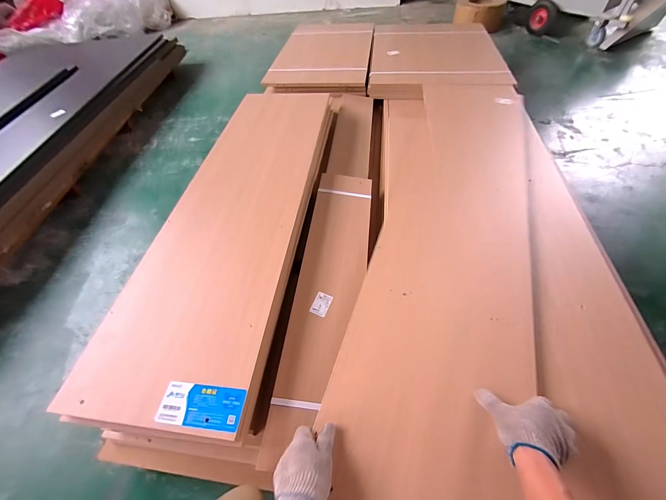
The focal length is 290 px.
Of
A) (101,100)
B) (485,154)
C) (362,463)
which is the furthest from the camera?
(101,100)

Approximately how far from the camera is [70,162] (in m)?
1.33

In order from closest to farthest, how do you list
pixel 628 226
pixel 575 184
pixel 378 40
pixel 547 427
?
pixel 547 427, pixel 628 226, pixel 575 184, pixel 378 40

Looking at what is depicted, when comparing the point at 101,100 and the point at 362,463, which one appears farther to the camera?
the point at 101,100

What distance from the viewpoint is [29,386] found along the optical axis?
866mm

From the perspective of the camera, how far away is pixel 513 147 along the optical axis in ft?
3.45

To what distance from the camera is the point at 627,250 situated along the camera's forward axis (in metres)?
1.08

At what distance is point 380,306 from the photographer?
666 mm

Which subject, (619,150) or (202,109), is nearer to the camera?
(619,150)

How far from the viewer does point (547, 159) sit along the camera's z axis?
100.6cm

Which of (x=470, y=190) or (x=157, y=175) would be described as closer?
(x=470, y=190)

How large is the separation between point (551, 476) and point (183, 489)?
2.589ft

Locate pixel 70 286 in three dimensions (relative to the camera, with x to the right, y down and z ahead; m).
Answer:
(-0.964, 0.132, 1.067)

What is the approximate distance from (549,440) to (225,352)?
1.911 ft

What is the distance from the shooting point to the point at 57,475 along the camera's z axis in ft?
2.39

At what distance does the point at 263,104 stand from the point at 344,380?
3.778 feet

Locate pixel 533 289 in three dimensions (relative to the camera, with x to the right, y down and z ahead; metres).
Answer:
(0.480, 0.095, 0.696)

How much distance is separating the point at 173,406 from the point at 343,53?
6.324 feet

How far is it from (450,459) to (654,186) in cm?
159.6

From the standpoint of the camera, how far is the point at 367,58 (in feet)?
5.51

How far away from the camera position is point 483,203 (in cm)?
90.4

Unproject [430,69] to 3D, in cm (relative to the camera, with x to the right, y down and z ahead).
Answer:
(52.3, -97.1, 156.8)

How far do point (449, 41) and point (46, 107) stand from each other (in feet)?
7.30
